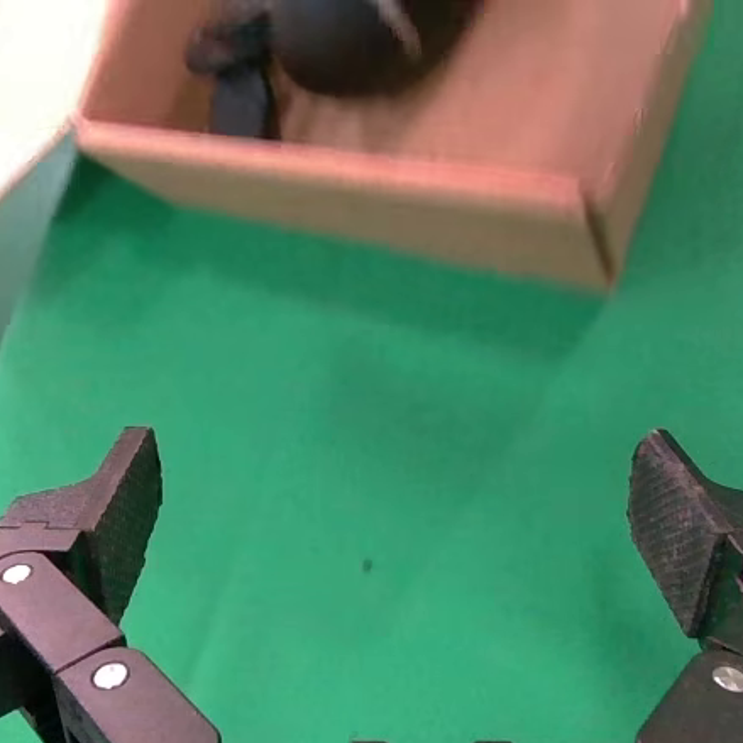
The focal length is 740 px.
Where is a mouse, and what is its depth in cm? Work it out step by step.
Pixel: (356, 46)
Edges: (273, 48), (451, 48)
Span in pixels = 451 − 273 = 178 px
Real span ≈ 6.0 cm
Depth = focal length × real span ÷ span in pixels = 740 × 6.0 ÷ 178 = 24.9 cm
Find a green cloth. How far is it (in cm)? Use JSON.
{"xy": [400, 407], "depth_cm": 23.1}
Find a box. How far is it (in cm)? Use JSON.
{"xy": [33, 80], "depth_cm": 34.0}
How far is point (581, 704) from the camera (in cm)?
19.8
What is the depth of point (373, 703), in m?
0.221
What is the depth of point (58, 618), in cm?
9.5
